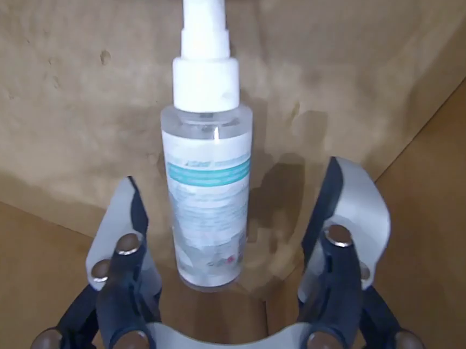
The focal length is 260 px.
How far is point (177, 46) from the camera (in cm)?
12.2
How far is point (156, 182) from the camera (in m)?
0.157
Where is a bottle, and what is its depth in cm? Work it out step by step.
Location: (206, 128)
Edge pixels: (162, 135), (251, 135)
Apparent span = 251 − 162 = 89 px
Physical span ≈ 3.5 cm
Depth = focal length × physical span ÷ apparent span = 260 × 3.5 ÷ 89 = 10.2 cm
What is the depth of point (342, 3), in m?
0.111
